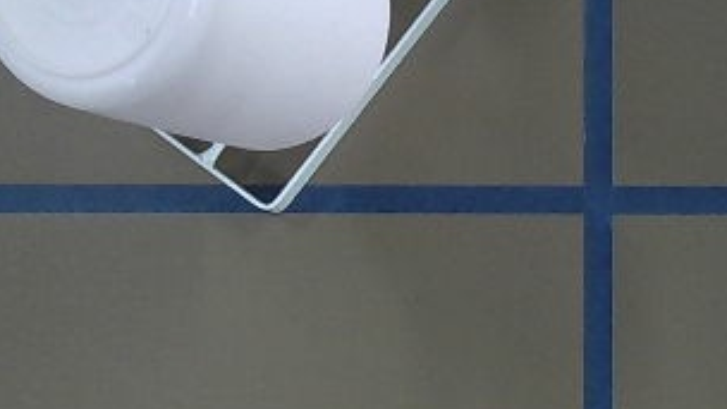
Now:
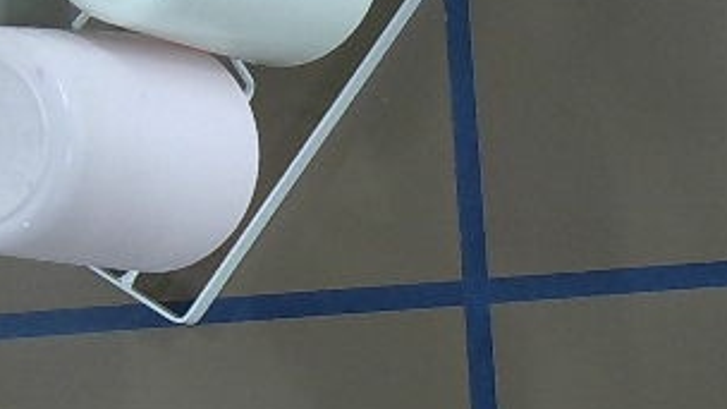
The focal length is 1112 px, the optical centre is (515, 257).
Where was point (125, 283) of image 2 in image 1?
[207, 160]
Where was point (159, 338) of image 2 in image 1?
[241, 225]
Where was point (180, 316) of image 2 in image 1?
[267, 203]
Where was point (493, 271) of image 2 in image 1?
[619, 178]
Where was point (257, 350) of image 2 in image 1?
[348, 246]
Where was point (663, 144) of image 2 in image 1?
out of view
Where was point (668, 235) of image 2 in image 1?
out of view
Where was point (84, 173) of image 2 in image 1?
[210, 22]
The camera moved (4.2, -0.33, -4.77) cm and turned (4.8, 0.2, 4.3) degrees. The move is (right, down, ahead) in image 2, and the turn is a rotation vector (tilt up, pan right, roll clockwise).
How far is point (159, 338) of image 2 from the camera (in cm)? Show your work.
Same point in image 1: (241, 225)
Lens distortion: small
Without the rotation = (241, 225) rotated by (-4.8, -0.2, -4.3) degrees = (238, 339)
Shift in x = 238 - 159 = 79 px
Pixels from centre = 238 - 515 = -277 px
Depth = (focal length · move right - pixels from centre · move ahead) / shift = (1112 · 4.2 - (-277) · (-4.77)) / 79 = (4670.4 - 1321.29) / 79 = 3349.11 / 79 = 42.4 cm
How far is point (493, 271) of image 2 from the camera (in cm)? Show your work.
Same point in image 1: (619, 178)
Lens distortion: small
Without the rotation = (619, 178) rotated by (-4.8, -0.2, -4.3) degrees = (612, 264)
Shift in x = 612 - 493 = 119 px
Pixels from centre = 612 - 515 = 97 px
Depth = (focal length · move right - pixels from centre · move ahead) / shift = (1112 · 4.2 - 97 · (-4.77)) / 119 = (4670.4 - (-462.69)) / 119 = 5133.09 / 119 = 43.1 cm
